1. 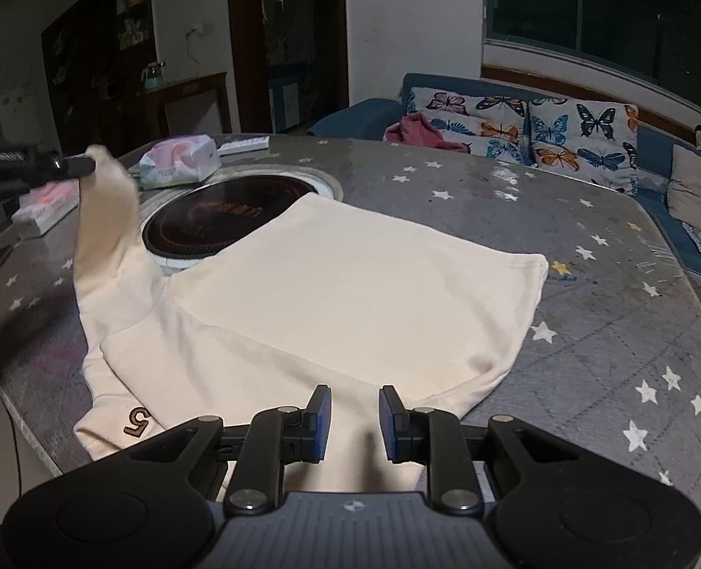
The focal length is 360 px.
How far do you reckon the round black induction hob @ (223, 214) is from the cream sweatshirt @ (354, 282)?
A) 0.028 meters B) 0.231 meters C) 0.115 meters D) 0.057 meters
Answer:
B) 0.231 meters
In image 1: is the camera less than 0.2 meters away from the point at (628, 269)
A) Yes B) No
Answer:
B) No
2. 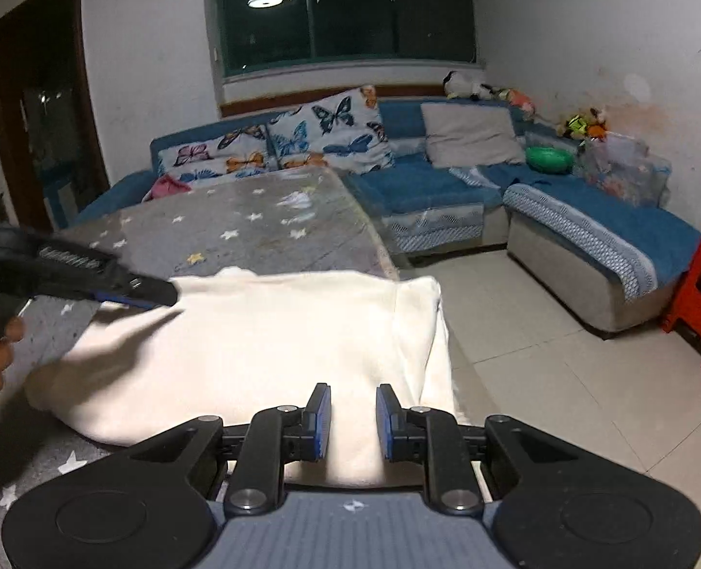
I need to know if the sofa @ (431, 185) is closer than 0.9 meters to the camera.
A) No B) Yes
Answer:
A) No
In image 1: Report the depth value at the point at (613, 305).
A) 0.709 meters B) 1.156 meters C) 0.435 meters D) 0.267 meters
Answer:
D) 0.267 meters
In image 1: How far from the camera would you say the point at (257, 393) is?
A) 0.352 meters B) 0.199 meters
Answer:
B) 0.199 meters
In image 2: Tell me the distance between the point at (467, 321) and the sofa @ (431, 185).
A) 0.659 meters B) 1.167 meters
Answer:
A) 0.659 meters
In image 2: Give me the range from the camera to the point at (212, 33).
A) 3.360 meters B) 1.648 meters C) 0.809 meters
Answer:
B) 1.648 meters
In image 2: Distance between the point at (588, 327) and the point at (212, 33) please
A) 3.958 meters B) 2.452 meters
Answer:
B) 2.452 meters
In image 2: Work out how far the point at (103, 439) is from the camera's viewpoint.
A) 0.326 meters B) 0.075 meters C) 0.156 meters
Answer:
C) 0.156 meters
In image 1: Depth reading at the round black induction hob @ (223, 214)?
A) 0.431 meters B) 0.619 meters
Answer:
A) 0.431 meters
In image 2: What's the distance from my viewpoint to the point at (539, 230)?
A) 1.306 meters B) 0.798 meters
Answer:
A) 1.306 meters
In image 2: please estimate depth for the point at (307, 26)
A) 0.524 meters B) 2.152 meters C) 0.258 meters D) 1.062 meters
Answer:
B) 2.152 meters
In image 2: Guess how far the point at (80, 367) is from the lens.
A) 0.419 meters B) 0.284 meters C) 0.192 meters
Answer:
C) 0.192 meters
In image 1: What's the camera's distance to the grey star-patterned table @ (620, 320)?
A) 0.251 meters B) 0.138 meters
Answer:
A) 0.251 meters
